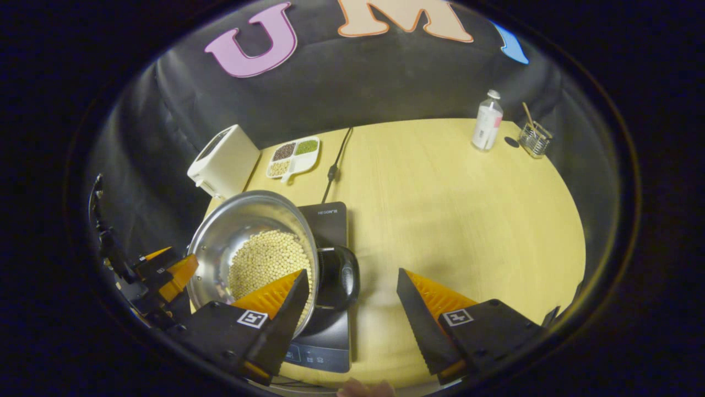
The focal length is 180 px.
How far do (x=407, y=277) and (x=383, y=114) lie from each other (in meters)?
0.52

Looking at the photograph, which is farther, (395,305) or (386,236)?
(386,236)

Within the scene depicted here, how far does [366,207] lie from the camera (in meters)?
0.36

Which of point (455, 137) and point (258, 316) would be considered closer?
point (258, 316)

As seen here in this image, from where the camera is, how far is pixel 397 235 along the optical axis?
1.012 ft

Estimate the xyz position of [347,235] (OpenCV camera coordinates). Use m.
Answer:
(-0.008, 0.056, 0.264)

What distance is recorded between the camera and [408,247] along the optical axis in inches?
11.51

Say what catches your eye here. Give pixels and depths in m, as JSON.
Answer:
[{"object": "induction cooktop", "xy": [328, 331], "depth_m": 0.187}]

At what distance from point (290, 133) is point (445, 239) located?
22.09 inches

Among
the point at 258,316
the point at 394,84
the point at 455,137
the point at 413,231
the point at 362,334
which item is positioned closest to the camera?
the point at 258,316

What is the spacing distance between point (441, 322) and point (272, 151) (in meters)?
0.62

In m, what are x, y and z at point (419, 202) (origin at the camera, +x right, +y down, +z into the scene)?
(0.133, -0.001, 0.336)

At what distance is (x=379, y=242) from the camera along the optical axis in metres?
0.31

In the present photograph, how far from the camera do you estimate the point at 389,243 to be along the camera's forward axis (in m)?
0.30

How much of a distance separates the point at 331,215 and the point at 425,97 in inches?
18.52

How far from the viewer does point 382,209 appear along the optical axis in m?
0.35

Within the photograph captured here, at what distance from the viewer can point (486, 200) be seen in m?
0.30

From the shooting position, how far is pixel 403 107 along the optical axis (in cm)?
45.0
